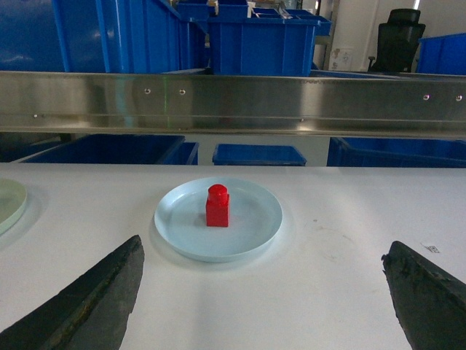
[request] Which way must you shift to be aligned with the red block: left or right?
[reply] Left.
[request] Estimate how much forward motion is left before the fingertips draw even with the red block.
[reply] 249 mm.
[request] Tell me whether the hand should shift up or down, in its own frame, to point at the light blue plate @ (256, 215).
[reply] Down.
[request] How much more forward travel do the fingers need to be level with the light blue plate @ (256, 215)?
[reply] 278 mm.
